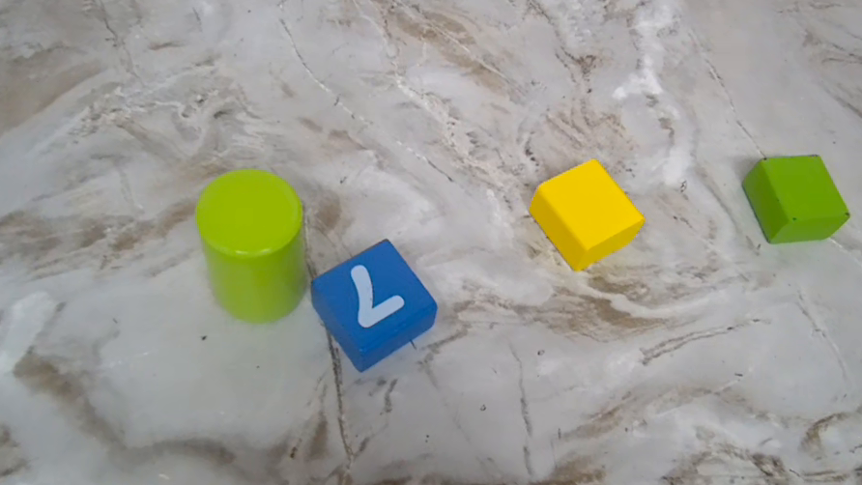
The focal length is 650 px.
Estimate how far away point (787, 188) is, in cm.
26.1
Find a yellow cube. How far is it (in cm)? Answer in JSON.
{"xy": [586, 214], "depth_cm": 23.8}
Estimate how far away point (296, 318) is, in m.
0.218
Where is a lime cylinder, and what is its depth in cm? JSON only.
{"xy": [252, 243], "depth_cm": 18.4}
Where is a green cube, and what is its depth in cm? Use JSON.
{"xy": [793, 200], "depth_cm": 25.8}
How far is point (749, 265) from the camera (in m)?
0.260
